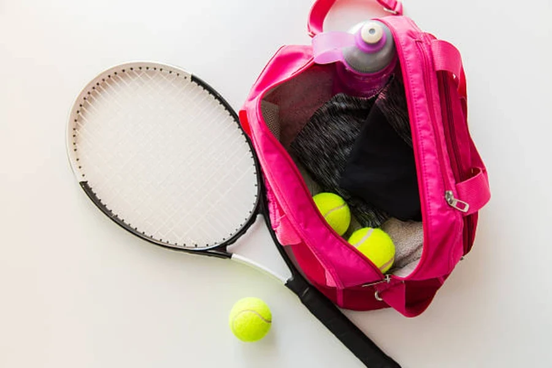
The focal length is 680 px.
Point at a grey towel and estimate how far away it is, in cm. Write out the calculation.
Position in the image: (405, 241)
Endpoints: (400, 221), (412, 270)
Apparent size = √((412 - 400)² + (270 - 221)²) = 50 px
Physical size ≈ 7.2 cm
Depth = focal length × physical size / apparent size = 680 × 7.2 / 50 = 97.9 cm
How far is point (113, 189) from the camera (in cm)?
101.9
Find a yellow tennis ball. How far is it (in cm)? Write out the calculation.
Position in the image: (375, 246)
Endpoints: (356, 230), (392, 262)
Apparent size = √((392 - 356)² + (262 - 230)²) = 48 px
Physical size ≈ 6.7 cm
Depth = focal length × physical size / apparent size = 680 × 6.7 / 48 = 94.9 cm
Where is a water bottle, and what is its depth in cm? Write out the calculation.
Position in the image: (358, 57)
Endpoints: (313, 48), (395, 65)
Apparent size = √((395 - 313)² + (65 - 48)²) = 84 px
Physical size ≈ 11.3 cm
Depth = focal length × physical size / apparent size = 680 × 11.3 / 84 = 91.5 cm
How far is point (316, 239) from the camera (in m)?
0.914
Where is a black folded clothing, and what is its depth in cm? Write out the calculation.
Position in the image: (384, 159)
Endpoints: (386, 211), (389, 84)
Apparent size = √((389 - 386)² + (211 - 84)²) = 127 px
Physical size ≈ 18.1 cm
Depth = focal length × physical size / apparent size = 680 × 18.1 / 127 = 96.9 cm
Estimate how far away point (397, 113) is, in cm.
97.1
